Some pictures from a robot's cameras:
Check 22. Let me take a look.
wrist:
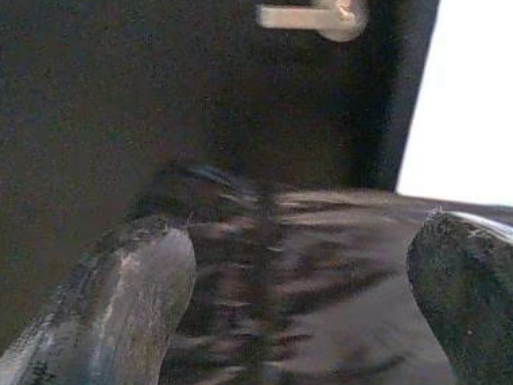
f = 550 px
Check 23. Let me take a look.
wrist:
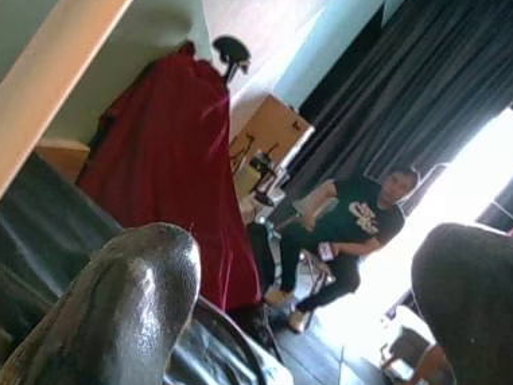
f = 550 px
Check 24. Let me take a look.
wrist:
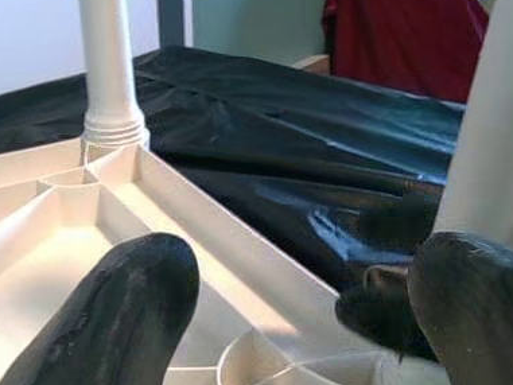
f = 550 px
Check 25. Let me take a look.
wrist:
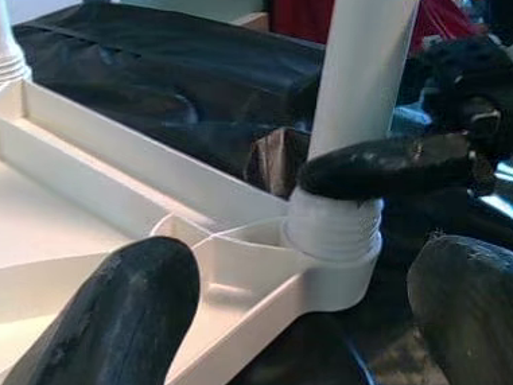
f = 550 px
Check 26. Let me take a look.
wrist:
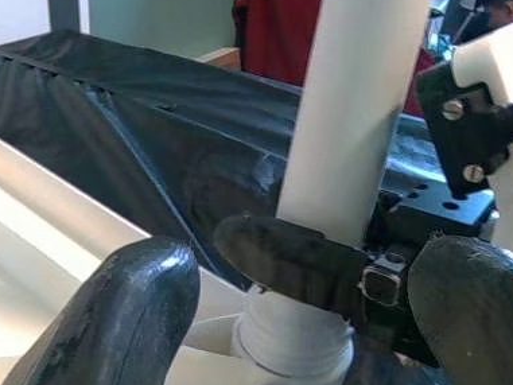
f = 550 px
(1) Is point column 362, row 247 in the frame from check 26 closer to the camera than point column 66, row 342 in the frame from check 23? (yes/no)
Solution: No
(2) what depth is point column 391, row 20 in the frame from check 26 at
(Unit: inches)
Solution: Approximately 7.0 in
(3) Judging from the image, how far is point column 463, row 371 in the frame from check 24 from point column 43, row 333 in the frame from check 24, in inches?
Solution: Approximately 2.4 in
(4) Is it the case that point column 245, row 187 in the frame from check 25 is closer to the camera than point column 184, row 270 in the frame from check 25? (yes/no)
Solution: No
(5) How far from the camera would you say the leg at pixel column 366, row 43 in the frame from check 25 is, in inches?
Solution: Approximately 9.3 in
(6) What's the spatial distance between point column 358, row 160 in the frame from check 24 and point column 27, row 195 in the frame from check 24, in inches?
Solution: Approximately 11.8 in
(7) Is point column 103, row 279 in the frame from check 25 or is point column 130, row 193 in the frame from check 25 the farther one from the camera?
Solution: Point column 130, row 193 in the frame from check 25
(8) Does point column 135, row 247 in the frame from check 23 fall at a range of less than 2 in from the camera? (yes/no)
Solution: No
